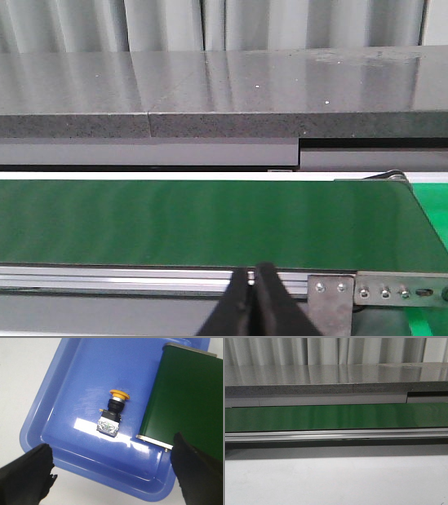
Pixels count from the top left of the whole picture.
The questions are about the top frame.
Query: 15 cm forward along the gripper axis — would that still leave it short of the green conveyor belt at pixel column 203, row 219? Answer yes or no.
Result: yes
Query: Align with the green conveyor belt at pixel column 203, row 219: left or right?
Result: Pretty sure it's left.
